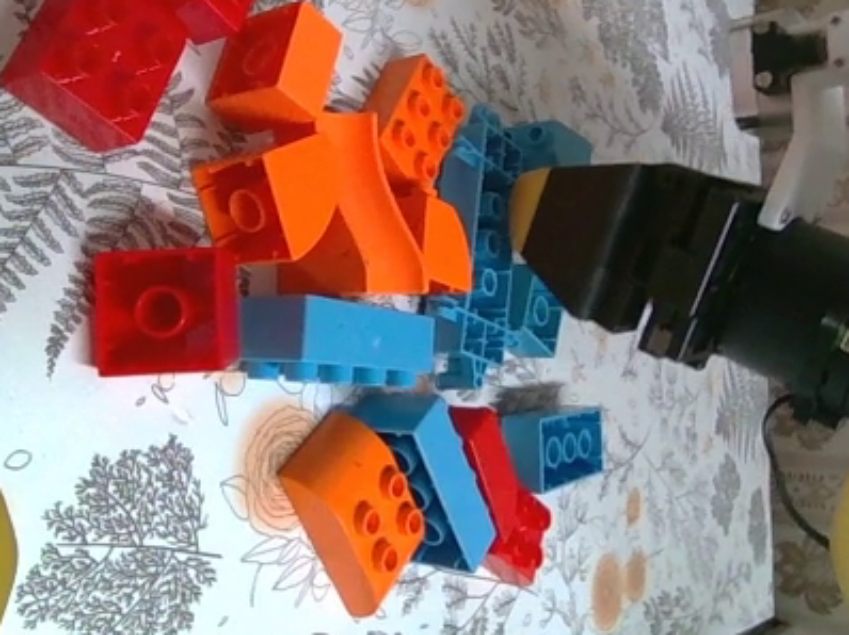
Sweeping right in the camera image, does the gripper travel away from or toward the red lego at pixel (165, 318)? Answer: away from
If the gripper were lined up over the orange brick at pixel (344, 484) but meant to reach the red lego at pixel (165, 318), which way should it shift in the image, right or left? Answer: left
